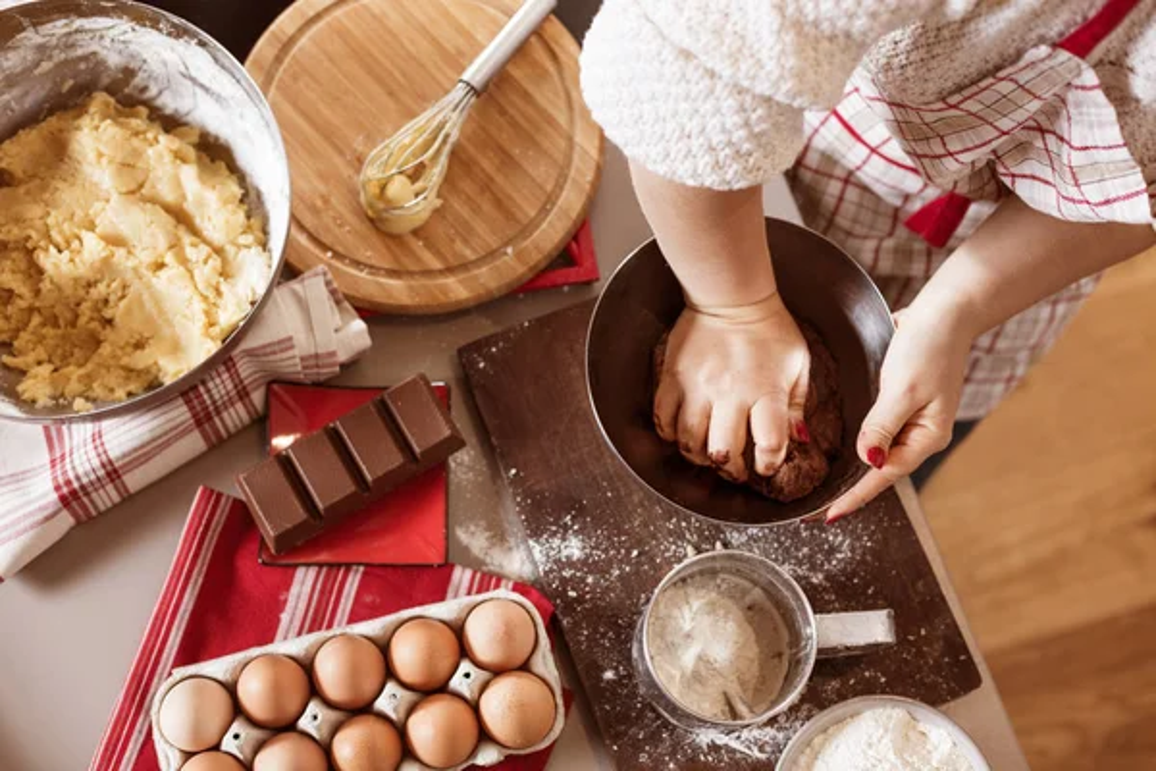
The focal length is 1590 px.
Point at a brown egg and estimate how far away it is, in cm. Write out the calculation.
Position in the image: (517, 710)
Edge pixels: (490, 683), (544, 737)
Apparent size = √((544 - 490)² + (737 - 683)²) = 76 px
Real size ≈ 4.5 cm
Distance from the camera = focal length · real size / apparent size = 1590 · 4.5 / 76 = 94.1 cm
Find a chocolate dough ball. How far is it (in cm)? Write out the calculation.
Position in the image: (817, 419)
Edge pixels: (800, 322), (817, 486)
Apparent size = √((817 - 800)² + (486 - 322)²) = 165 px
Real size ≈ 10.2 cm
Distance from the camera = focal length · real size / apparent size = 1590 · 10.2 / 165 = 98.3 cm
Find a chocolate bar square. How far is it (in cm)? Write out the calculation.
Position in the image: (278, 505)
Edge pixels: (257, 465), (299, 542)
Apparent size = √((299 - 257)² + (542 - 465)²) = 88 px
Real size ≈ 5.4 cm
Distance from the camera = focal length · real size / apparent size = 1590 · 5.4 / 88 = 97.6 cm
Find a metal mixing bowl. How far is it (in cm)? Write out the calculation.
Position in the image: (659, 309)
Edge pixels: (598, 417), (887, 309)
Apparent size = √((887 - 598)² + (417 - 309)²) = 309 px
Real size ≈ 19.5 cm
Distance from the camera = focal length · real size / apparent size = 1590 · 19.5 / 309 = 100.3 cm
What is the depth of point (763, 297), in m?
0.984
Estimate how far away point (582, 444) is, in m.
1.061
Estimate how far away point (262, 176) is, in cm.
100.3
